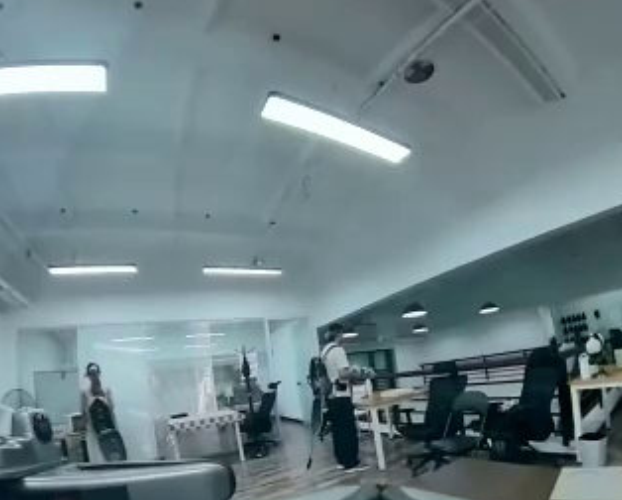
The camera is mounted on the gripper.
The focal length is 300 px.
> I'd like the distance from the camera to point 498,82.
A: 10.80 meters B: 5.10 meters C: 2.40 meters D: 1.13 meters
C
> In terms of distance from the camera, does point 448,451 exceed point 248,243?
A: No B: Yes
A
> Looking at this photo, what's the depth of point 135,217?
A: 4.25 meters B: 8.26 meters
A
> Point 510,94 or point 167,314: which one is nearer the camera?
A: point 167,314 B: point 510,94
B
